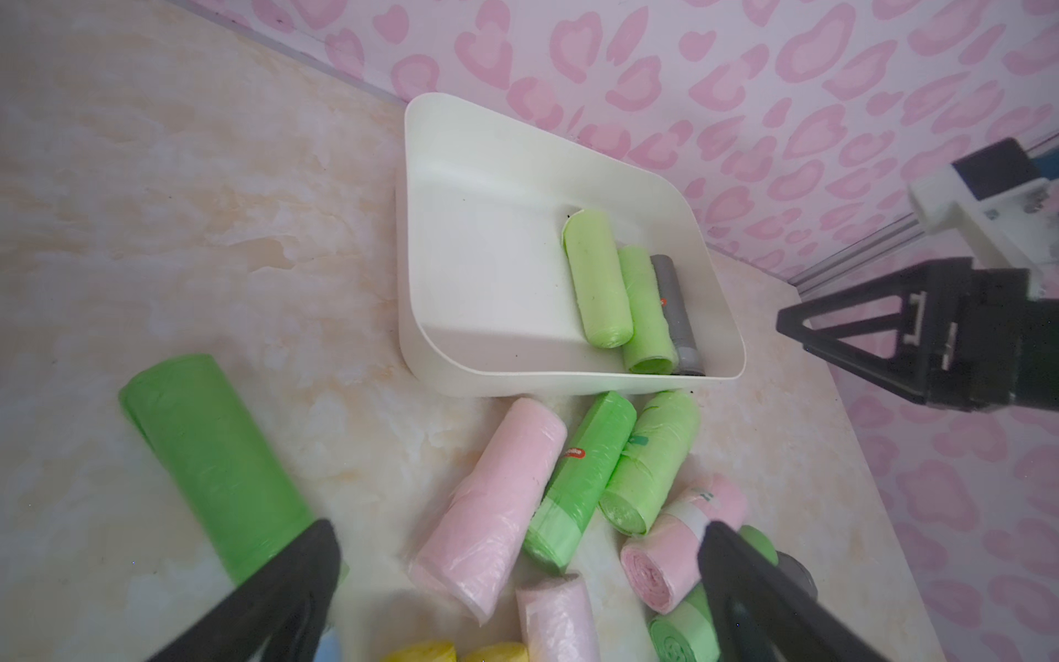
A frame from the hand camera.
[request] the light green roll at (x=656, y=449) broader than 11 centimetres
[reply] no
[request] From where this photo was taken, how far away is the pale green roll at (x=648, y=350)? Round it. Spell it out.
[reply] thirty-seven centimetres
